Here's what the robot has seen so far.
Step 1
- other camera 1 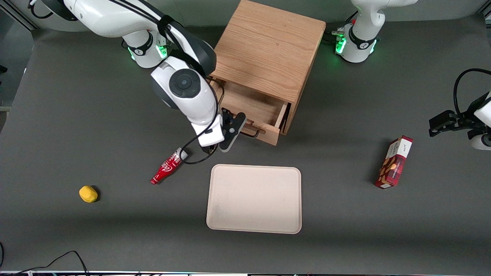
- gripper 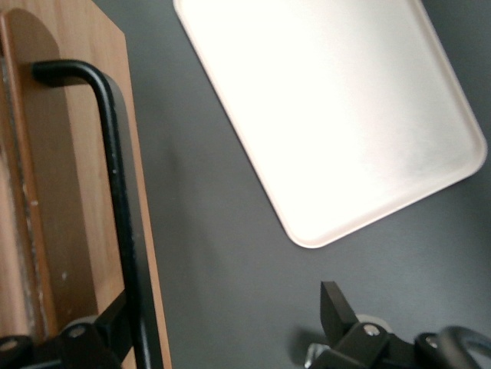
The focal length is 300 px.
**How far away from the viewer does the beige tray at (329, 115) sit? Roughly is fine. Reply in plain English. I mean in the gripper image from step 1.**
The scene depth at the beige tray at (329, 115) is 15 inches.

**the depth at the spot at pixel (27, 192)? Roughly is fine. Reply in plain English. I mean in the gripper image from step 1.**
The estimated depth of the spot at pixel (27, 192) from the camera is 5 inches.

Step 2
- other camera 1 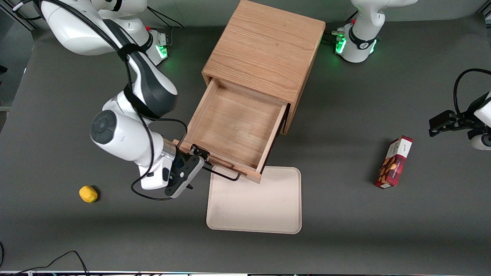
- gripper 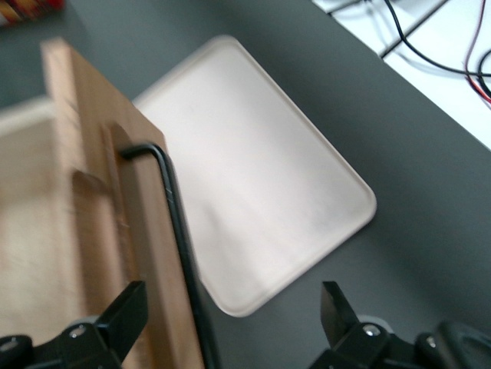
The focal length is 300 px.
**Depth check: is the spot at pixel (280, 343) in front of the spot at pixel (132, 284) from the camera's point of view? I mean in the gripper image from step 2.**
no

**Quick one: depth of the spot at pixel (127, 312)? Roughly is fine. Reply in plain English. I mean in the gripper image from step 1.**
Judging by eye, the spot at pixel (127, 312) is 5 inches from the camera.

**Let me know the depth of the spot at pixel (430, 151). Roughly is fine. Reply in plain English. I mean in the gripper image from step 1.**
Measured from the camera, the spot at pixel (430, 151) is 15 inches away.

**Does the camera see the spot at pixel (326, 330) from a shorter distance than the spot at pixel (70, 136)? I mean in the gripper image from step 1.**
yes

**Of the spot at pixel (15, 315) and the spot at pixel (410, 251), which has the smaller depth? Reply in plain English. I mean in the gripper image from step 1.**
Looking at the spot at pixel (15, 315) and the spot at pixel (410, 251), the camera sits closer to the spot at pixel (15, 315).

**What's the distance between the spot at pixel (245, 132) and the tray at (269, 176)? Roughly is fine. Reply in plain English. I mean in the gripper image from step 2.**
The real-world distance between the spot at pixel (245, 132) and the tray at (269, 176) is approximately 3 inches.

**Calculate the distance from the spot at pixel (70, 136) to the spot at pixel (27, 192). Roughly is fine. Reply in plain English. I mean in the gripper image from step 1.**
The spot at pixel (27, 192) lies at a distance from the spot at pixel (70, 136) of about 2 inches.

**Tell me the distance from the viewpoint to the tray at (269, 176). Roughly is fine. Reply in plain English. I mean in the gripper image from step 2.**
Seen from the camera, the tray at (269, 176) lies at a depth of 17 inches.

